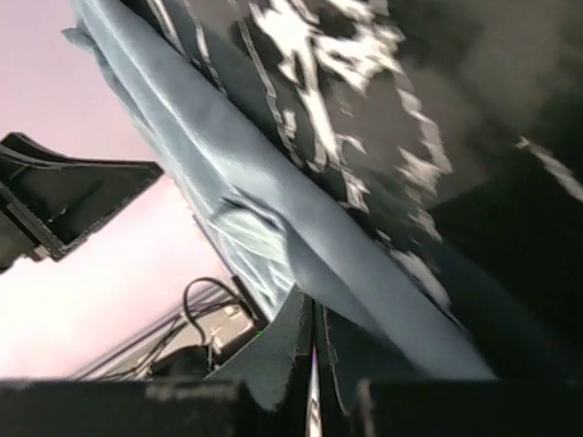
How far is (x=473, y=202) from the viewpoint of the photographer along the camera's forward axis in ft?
0.21

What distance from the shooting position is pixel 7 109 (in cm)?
59.1

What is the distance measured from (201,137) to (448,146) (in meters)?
0.10

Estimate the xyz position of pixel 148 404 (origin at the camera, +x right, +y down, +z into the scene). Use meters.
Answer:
(-0.009, 0.012, 0.034)

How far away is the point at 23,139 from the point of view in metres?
0.40

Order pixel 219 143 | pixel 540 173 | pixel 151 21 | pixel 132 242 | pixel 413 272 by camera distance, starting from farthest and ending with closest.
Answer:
pixel 132 242 > pixel 151 21 > pixel 219 143 > pixel 413 272 > pixel 540 173

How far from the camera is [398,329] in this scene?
9.4cm

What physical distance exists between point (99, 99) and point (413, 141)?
63.1cm

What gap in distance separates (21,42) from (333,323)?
1.903 feet

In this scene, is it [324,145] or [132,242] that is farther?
[132,242]

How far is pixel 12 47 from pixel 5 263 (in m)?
0.29

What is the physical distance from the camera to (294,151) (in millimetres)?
124

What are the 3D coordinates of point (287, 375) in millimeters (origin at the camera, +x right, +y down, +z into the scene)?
(-1, 24, 77)

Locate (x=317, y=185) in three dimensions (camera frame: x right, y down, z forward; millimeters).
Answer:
(6, -8, 121)

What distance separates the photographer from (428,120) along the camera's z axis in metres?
0.06

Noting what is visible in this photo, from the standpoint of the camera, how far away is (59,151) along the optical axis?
0.65 meters

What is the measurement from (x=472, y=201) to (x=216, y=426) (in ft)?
0.15

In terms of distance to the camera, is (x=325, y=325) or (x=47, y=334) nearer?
(x=325, y=325)

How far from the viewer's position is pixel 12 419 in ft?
0.11

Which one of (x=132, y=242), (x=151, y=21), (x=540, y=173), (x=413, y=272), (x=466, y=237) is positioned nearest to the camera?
(x=540, y=173)

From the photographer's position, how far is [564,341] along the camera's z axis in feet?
0.21

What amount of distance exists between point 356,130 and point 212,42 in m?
0.07
